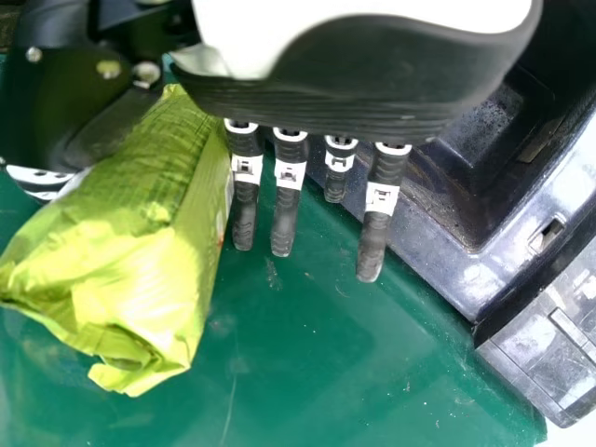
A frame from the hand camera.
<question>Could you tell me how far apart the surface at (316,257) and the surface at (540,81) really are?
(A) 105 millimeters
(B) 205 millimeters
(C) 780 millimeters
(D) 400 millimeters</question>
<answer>D</answer>
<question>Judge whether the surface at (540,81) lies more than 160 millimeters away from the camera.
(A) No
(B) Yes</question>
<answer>B</answer>
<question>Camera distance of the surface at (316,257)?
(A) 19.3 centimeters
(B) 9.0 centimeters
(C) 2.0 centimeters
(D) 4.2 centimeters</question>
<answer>A</answer>
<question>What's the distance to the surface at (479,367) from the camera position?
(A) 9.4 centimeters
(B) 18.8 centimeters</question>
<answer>B</answer>
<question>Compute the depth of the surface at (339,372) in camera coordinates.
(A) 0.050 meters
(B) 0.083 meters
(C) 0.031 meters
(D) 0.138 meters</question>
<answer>D</answer>
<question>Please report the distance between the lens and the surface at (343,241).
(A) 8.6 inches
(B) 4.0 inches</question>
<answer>A</answer>
